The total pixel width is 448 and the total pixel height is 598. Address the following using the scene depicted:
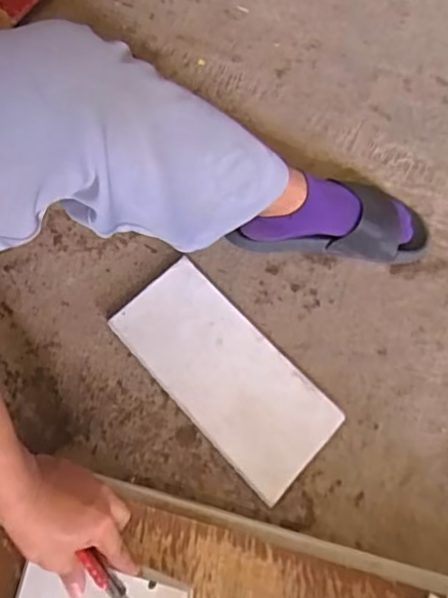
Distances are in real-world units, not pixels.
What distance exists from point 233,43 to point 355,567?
75.5cm

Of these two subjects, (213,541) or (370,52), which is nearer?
(213,541)

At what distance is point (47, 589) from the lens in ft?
1.932

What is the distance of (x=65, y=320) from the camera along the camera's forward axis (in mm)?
732

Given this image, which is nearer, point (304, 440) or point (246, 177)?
point (246, 177)

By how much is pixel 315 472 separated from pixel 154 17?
736mm

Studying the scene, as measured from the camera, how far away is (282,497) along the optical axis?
0.705m

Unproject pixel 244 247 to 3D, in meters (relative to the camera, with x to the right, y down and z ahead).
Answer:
(0.026, -0.075, 0.810)

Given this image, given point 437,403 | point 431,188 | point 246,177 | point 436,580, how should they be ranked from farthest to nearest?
point 431,188 > point 437,403 > point 436,580 > point 246,177

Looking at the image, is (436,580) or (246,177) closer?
(246,177)

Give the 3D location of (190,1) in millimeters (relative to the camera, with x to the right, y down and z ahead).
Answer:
(-57, -527, 954)

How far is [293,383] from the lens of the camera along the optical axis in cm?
74.5

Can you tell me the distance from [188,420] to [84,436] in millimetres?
121

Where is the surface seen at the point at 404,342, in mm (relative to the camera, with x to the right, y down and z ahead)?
(225, 46, 807)

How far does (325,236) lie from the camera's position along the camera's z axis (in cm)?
80.4

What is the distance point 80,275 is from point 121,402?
169 mm

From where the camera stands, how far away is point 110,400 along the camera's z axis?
0.702 metres

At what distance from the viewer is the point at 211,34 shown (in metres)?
0.941

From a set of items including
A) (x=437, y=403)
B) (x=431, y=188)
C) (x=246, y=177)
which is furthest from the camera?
(x=431, y=188)

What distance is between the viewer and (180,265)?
2.524 feet

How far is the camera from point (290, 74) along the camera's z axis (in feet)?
3.089

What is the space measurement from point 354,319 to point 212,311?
0.616 ft

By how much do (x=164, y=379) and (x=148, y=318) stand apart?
7.5 cm
